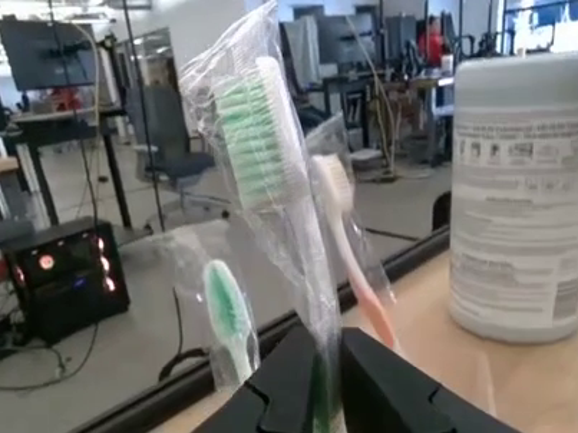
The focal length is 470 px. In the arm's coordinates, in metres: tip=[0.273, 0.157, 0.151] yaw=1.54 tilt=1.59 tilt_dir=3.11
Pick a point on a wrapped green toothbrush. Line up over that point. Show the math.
Wrapped green toothbrush: at (266, 158)
Where the gripper would land: (324, 343)
Gap right in the picture ~ -0.010 m
Gap up in the picture ~ 0.014 m
Picture right, in the arm's axes = (cos(yaw), sin(yaw)) = (cos(1.54), sin(1.54)) = (0.031, 1.000)
Picture up, in the arm's axes = (-sin(yaw), cos(yaw)) = (-1.000, 0.031)
Move = gap right * picture right + gap up * picture up = -0.010 * (0.031, 1.000) + 0.014 * (-1.000, 0.031) = (-0.014, -0.010) m
New position = tip + move = (0.273, 0.157) + (-0.014, -0.010) = (0.259, 0.147) m
Distance to move = sqrt((-0.014)**2 + (-0.010)**2) = 0.017 m
Lined up already (within 0.02 m)? 0.017 < 0.02, so yes
